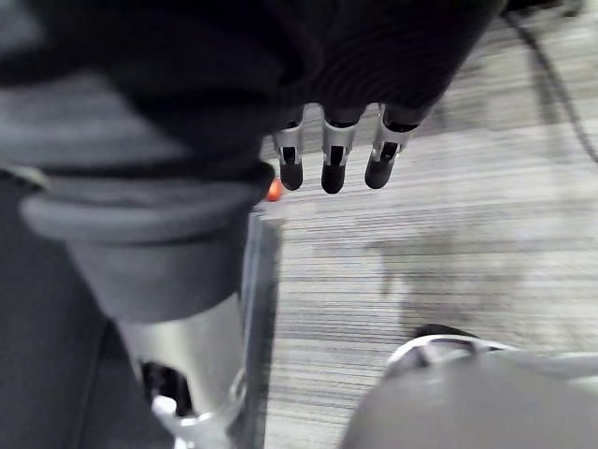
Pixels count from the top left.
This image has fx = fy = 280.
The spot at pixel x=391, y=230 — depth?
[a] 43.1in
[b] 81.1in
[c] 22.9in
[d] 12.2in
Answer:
[c] 22.9in
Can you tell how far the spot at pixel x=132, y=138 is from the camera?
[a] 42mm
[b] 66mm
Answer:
[b] 66mm
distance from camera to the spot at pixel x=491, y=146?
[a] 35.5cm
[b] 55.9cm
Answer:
[b] 55.9cm
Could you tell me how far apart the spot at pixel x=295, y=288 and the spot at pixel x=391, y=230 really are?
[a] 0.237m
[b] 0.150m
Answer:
[a] 0.237m
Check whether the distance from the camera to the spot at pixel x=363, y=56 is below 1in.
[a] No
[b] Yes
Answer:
[a] No
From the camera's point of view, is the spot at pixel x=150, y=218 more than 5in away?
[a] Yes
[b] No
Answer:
[b] No
